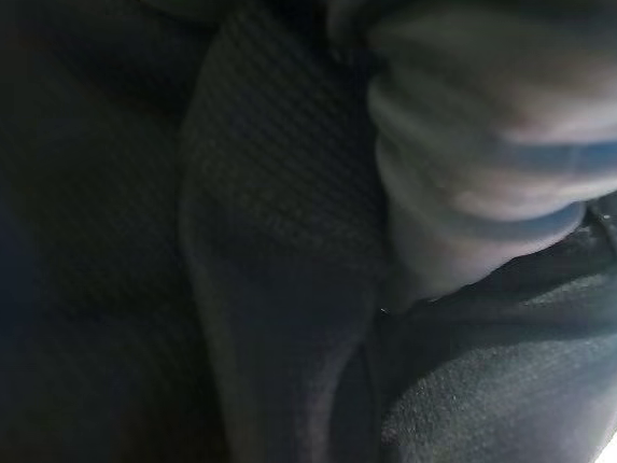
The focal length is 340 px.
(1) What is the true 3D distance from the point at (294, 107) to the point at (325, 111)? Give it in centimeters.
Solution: About 0.6 centimeters apart.
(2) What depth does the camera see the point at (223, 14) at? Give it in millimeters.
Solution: The point at (223, 14) sits about 74 millimeters away.
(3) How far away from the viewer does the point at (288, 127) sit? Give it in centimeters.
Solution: It's 6.4 centimeters away.
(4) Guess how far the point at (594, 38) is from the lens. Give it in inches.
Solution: Roughly 1.5 inches from the viewpoint.
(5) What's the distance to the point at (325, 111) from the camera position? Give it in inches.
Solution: Looks like 2.5 inches.
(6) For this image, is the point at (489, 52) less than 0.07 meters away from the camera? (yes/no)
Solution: Yes.
